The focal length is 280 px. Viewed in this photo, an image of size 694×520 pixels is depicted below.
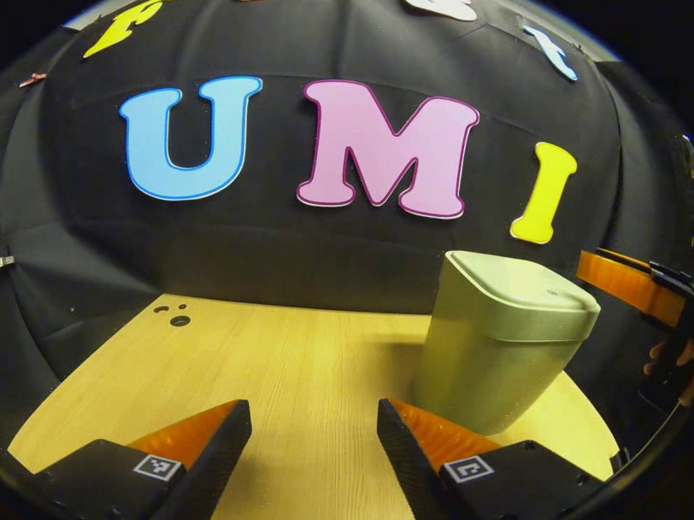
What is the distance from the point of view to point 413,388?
44.4 centimetres

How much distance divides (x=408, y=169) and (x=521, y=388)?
468 mm

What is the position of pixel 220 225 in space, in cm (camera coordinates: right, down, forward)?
(-26.9, -8.8, 53.8)

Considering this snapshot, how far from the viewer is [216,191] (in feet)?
1.630

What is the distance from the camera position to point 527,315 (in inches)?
9.19

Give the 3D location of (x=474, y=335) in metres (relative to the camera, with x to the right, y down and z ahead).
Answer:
(0.145, 0.091, 0.271)

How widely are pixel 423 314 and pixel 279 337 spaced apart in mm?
375

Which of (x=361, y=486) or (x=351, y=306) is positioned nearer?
(x=361, y=486)

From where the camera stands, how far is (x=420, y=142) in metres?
0.484

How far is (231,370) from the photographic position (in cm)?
43.9

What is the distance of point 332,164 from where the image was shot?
1.620 feet

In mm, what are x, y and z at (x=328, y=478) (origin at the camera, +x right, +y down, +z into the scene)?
(-10, 322, 248)

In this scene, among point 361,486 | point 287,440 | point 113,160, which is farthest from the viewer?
point 113,160

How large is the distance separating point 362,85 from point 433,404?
628 mm

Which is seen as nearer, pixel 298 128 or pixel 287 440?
pixel 287 440

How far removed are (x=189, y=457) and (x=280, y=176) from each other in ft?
1.695

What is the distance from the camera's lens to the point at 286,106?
437 millimetres

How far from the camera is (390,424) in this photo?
0.388ft

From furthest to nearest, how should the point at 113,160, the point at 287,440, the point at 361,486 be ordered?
the point at 113,160
the point at 287,440
the point at 361,486

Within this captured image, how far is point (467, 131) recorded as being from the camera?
0.476m

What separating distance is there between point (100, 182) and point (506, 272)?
33.30 inches

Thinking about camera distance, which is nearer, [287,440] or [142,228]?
[287,440]

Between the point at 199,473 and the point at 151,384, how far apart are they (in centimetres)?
45.1
